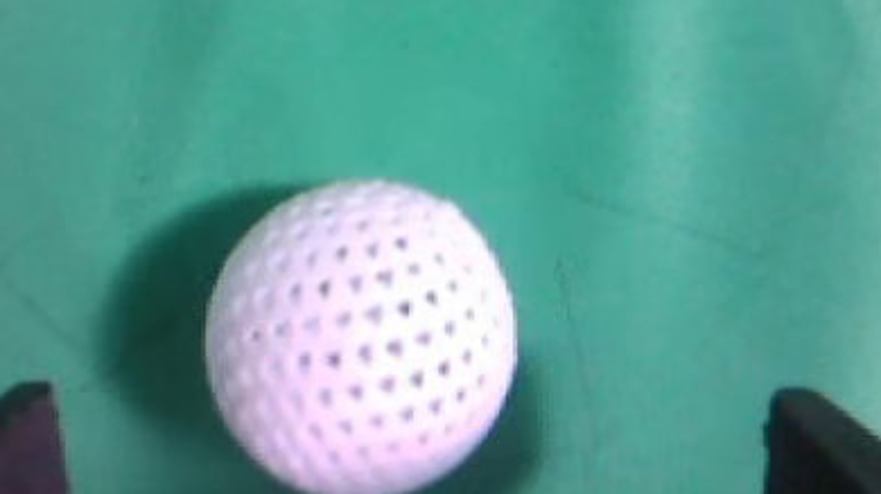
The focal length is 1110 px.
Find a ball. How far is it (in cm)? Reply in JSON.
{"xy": [360, 346], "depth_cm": 13.0}
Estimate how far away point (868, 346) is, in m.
0.163
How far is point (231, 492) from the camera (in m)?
0.177
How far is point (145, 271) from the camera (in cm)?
16.8
